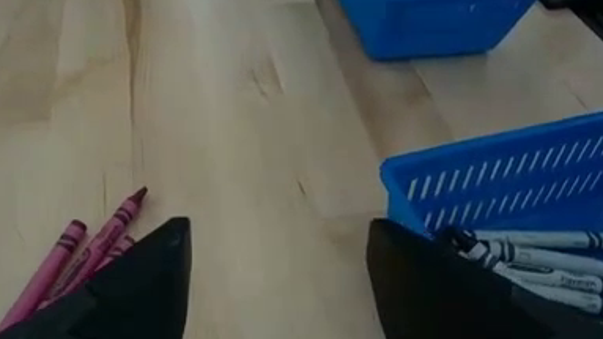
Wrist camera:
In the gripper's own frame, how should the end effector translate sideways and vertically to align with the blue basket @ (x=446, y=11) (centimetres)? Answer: 11.3 right, 3.3 up
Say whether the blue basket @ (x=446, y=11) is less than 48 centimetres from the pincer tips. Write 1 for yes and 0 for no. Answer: 1
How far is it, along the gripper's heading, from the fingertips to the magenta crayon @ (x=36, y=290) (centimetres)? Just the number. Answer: 8.7
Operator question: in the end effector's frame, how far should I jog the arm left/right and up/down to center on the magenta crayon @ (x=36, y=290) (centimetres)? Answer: 9.6 left, 7.3 down
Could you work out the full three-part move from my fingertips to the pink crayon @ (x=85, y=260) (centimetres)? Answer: 7.8 left, 6.6 down, 10.1 forward
